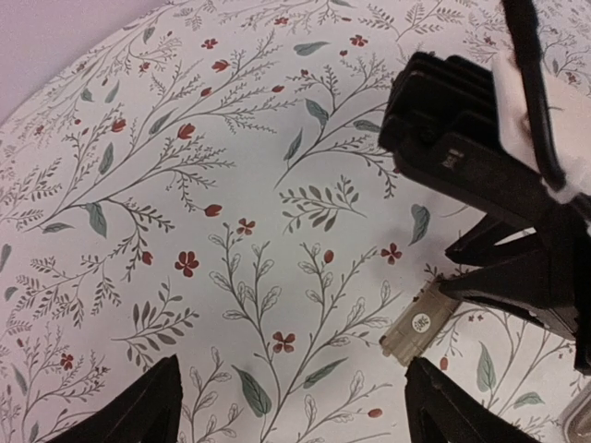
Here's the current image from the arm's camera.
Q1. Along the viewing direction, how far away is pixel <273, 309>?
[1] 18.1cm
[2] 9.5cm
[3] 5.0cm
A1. [1]

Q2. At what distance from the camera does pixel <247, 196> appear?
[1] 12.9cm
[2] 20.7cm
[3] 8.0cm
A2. [2]

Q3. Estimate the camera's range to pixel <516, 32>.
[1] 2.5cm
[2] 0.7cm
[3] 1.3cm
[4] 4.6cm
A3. [4]

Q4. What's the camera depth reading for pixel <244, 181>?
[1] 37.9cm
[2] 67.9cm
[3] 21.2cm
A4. [3]

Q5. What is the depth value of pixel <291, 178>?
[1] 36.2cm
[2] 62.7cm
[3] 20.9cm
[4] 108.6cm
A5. [3]

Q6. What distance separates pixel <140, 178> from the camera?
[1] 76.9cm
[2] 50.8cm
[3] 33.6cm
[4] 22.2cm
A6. [4]

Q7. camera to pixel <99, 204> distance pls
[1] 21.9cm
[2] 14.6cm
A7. [1]

